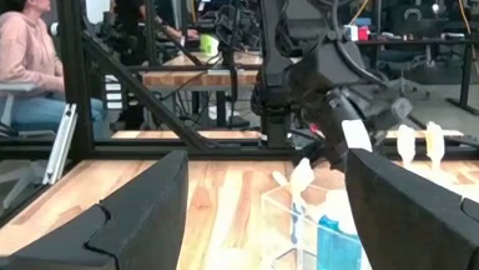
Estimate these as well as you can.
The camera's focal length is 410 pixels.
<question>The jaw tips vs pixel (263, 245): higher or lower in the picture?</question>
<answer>Higher.</answer>
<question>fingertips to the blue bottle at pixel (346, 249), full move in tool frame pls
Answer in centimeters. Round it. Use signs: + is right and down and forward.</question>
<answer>(+9, +20, +20)</answer>
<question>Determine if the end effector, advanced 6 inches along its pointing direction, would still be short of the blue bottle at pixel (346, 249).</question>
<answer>Yes.</answer>
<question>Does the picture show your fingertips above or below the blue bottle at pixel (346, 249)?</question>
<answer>Above.</answer>
